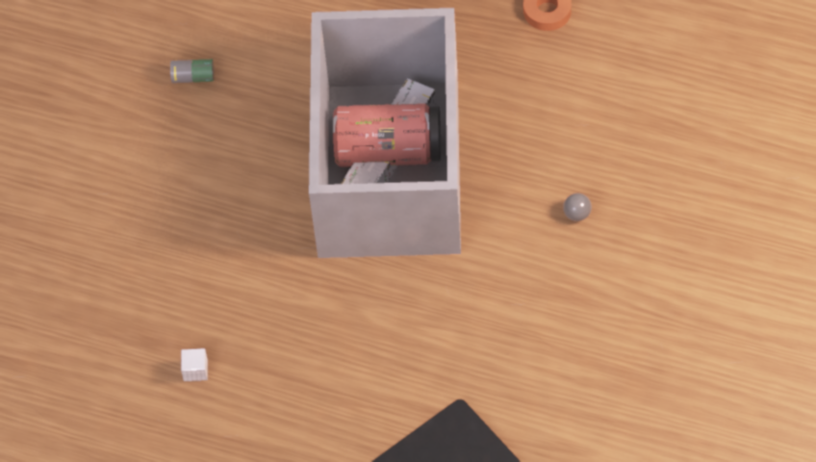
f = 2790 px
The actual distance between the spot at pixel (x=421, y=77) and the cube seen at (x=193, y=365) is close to 0.57 meters.
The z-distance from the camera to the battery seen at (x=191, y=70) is 4.04 meters.
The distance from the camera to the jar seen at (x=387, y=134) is 3.90 meters.
